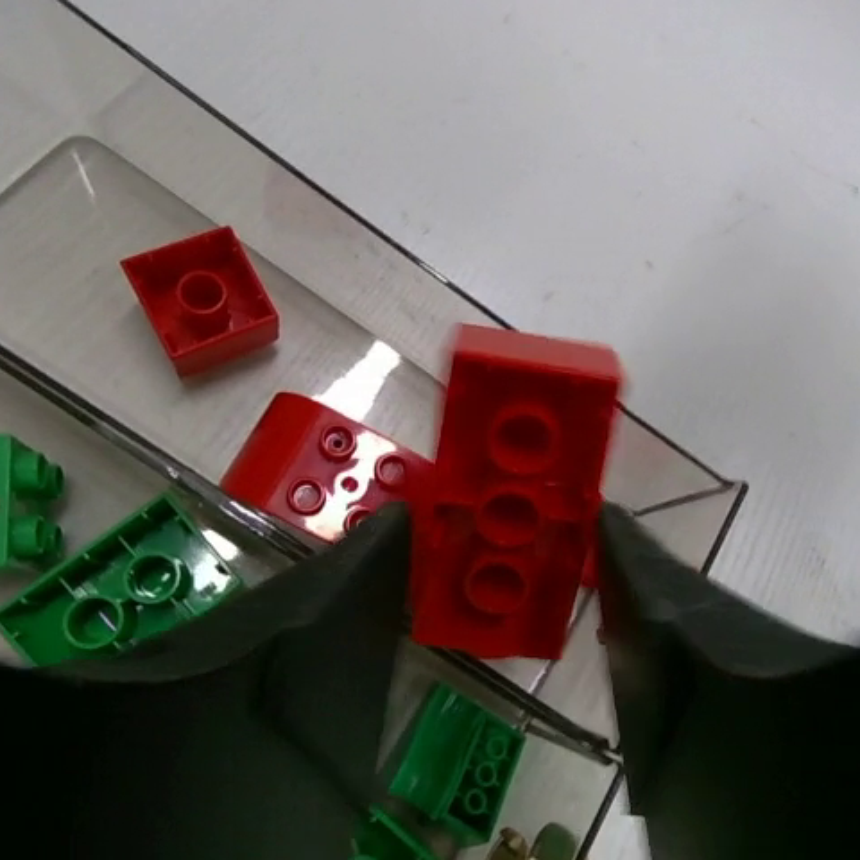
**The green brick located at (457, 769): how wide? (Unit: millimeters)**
30 mm.

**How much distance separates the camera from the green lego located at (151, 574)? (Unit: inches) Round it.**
7 in.

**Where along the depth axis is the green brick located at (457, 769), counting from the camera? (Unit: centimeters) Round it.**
20 cm.

